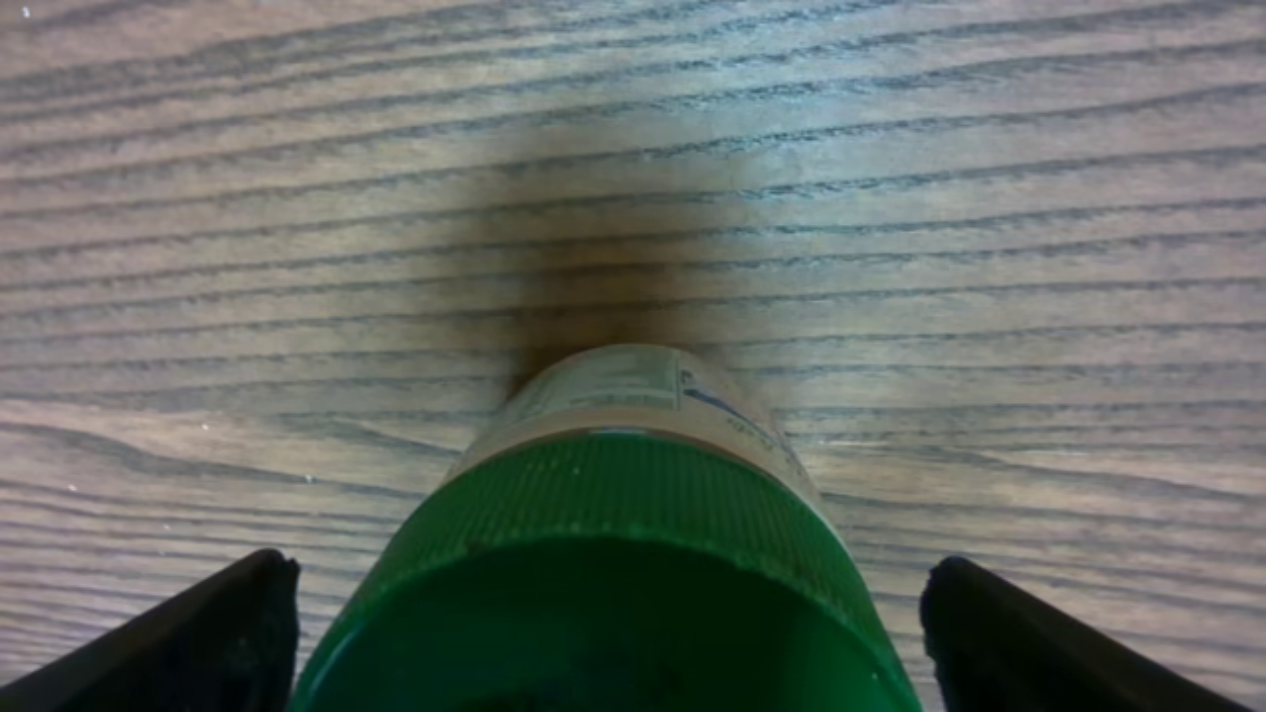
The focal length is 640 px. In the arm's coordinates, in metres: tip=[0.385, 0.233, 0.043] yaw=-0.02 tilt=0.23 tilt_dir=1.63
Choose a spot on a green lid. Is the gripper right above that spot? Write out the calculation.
Green lid: at (614, 574)
Spot straight below the gripper: (631, 467)
Gap right in the image: about 0.001 m
Gap up in the image: about 0.024 m (measured parallel to the ground, though from here the point appears below the landing spot)
Image right, in the arm's axes = (cos(yaw), sin(yaw)) = (cos(-0.02), sin(-0.02)) = (1.000, -0.020)
Image up, in the arm's axes = (-sin(yaw), cos(yaw)) = (0.020, 1.000)
Move = gap right * image right + gap up * image up = 0.001 * (1.000, -0.020) + 0.024 * (0.020, 1.000) = (0.001, 0.024) m
Target = tip + move = (0.385, 0.233) + (0.001, 0.024) = (0.386, 0.257) m
Length of the move = sqrt(0.001^2 + 0.024^2) = 0.024 m
Lined up (within 0.02 m)? 0.024 >= 0.02, so no
